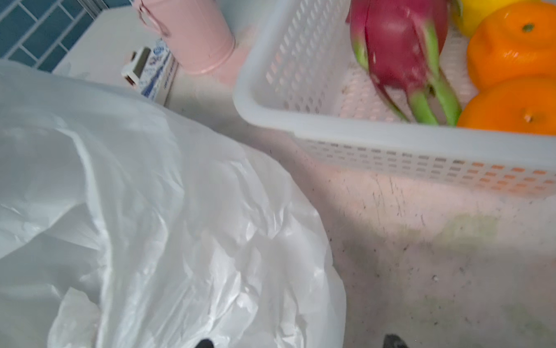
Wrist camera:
Out of the spot at (x=230, y=55) and the spot at (x=473, y=187), which one is the farther away? The spot at (x=230, y=55)
how far away is the spot at (x=520, y=220) from the spot at (x=230, y=55)
Use cm. About 39.0 cm
Which is the more distant of the spot at (x=522, y=113) and the spot at (x=269, y=35)? The spot at (x=269, y=35)
30 cm — is the spot at (x=441, y=343) closer than that to the camera? Yes
From the camera, how far is the spot at (x=552, y=49)? Use cm. About 19.8 cm
Compute the depth of the spot at (x=520, y=220) in camera coordinates. Use cm. About 20.0 cm
